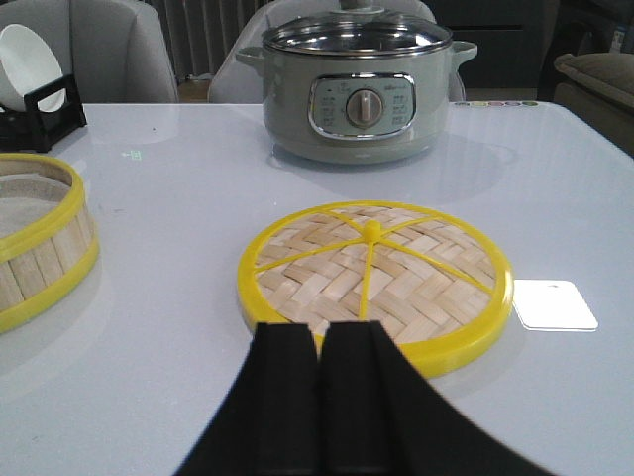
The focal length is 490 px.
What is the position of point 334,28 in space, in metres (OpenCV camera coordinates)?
(0.027, -0.258, 0.639)

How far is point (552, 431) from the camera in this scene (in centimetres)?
28.5

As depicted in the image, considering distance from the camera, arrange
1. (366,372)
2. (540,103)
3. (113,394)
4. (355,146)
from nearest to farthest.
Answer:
(366,372)
(113,394)
(355,146)
(540,103)

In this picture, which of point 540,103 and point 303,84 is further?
point 540,103

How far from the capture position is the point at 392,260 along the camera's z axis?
1.218ft

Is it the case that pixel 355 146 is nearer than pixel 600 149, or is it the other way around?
pixel 355 146

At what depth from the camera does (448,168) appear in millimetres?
613

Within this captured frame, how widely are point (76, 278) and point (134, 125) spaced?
43.2cm

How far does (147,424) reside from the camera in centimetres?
29.4

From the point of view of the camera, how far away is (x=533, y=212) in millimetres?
511

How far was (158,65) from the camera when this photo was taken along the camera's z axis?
3.090 feet

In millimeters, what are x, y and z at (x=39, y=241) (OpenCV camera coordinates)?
(-206, 11, 369)

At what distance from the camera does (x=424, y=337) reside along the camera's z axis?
32.1 centimetres

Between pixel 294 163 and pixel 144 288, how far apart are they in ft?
0.947

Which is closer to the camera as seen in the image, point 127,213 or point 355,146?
point 127,213

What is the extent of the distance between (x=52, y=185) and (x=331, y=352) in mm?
468

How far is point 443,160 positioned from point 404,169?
61 mm

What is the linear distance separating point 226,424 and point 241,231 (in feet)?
1.360

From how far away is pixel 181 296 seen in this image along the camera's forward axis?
1.311 feet

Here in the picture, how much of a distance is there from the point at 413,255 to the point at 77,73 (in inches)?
35.99

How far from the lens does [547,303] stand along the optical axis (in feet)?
1.258

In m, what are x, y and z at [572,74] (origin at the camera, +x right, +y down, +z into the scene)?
(0.814, -0.478, 1.551)

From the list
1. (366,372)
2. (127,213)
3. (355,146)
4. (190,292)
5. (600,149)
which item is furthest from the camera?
(600,149)
